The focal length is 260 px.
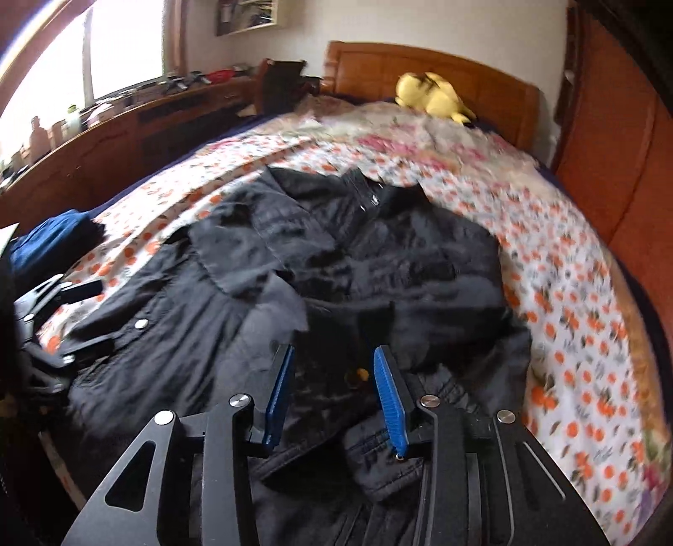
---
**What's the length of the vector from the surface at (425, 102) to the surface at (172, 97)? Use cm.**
approximately 134.6 centimetres

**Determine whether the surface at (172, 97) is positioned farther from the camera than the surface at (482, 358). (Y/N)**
Y

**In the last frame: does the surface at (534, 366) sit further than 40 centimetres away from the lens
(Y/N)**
N

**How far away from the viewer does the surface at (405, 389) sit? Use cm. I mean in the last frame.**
approximately 8.2 centimetres

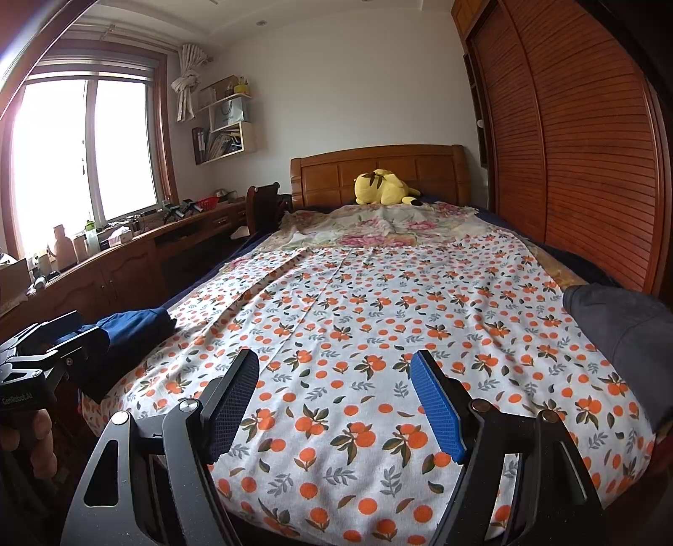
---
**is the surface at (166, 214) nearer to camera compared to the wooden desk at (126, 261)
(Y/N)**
N

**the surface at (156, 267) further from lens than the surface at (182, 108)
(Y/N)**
N

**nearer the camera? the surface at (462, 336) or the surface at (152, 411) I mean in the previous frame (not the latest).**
the surface at (152, 411)

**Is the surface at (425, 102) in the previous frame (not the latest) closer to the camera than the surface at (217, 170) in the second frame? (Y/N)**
Y

